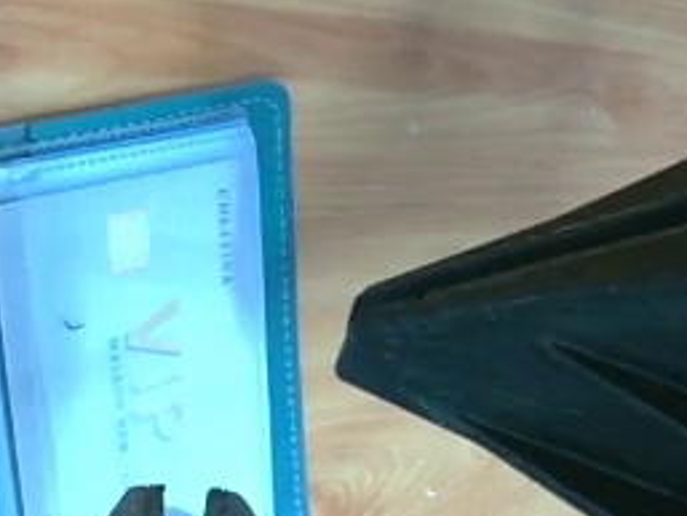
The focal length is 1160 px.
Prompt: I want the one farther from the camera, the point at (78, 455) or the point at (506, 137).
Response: point at (506, 137)

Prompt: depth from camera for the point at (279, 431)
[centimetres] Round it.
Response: 24

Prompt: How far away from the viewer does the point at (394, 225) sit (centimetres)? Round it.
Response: 26

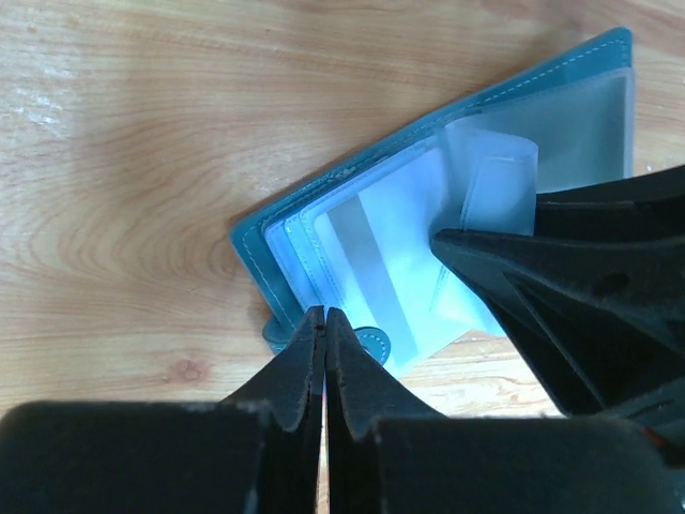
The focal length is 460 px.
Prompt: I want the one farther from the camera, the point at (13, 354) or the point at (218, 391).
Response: point at (218, 391)

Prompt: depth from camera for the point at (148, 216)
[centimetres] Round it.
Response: 14

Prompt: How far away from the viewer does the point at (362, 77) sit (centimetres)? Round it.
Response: 15

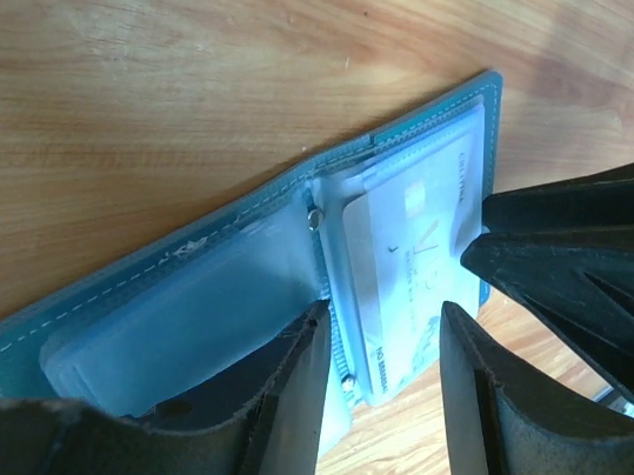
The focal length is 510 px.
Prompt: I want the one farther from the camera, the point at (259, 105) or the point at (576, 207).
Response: point at (576, 207)

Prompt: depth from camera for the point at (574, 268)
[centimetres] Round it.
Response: 14

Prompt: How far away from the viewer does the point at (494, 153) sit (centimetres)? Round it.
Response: 18

